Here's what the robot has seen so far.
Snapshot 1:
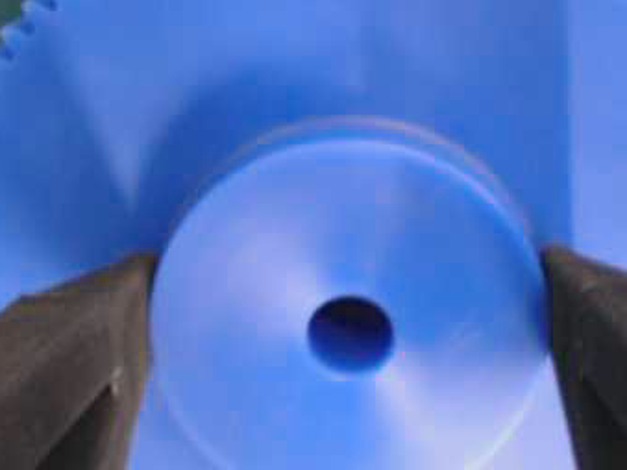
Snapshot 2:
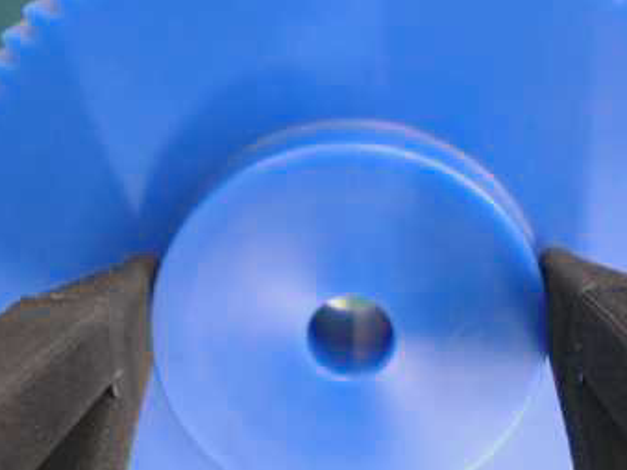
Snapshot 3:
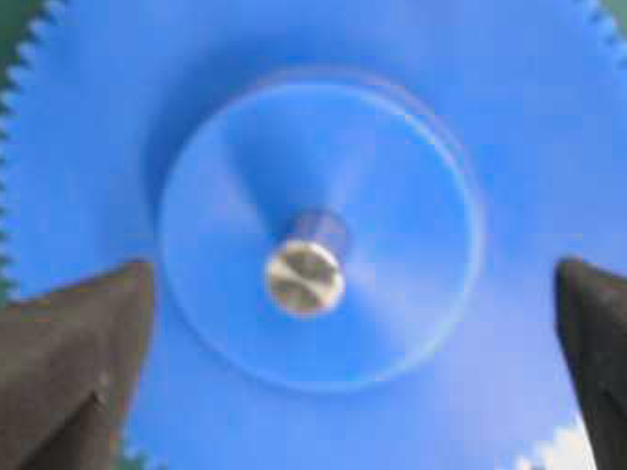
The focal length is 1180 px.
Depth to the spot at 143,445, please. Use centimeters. 23.2 centimetres.
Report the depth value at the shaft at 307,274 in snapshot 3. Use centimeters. 18.8 centimetres.
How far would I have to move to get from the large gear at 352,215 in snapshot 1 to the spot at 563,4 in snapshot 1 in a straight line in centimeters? 4.1 centimetres.
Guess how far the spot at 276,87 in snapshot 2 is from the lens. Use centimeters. 16.9 centimetres.
